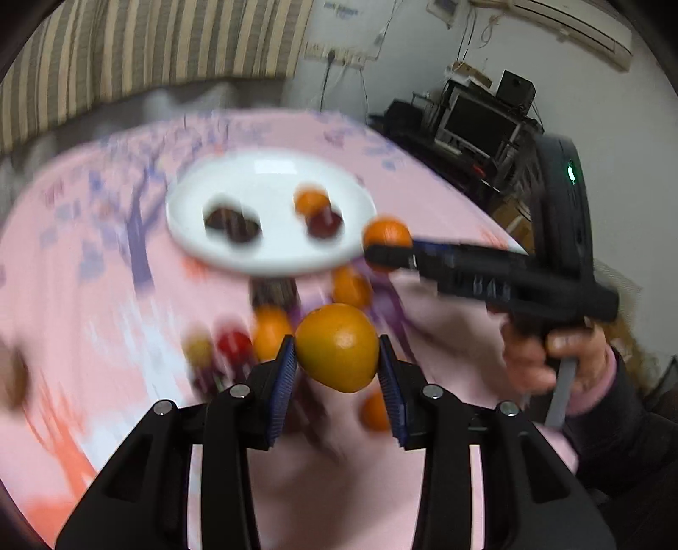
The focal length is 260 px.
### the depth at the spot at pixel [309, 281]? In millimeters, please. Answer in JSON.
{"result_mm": 255}

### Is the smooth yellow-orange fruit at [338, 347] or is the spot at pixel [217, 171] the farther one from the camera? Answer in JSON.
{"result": "spot at pixel [217, 171]"}

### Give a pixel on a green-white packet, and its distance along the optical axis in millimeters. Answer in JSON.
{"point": null, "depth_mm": null}

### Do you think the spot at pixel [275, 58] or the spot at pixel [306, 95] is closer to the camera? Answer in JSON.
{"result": "spot at pixel [275, 58]"}

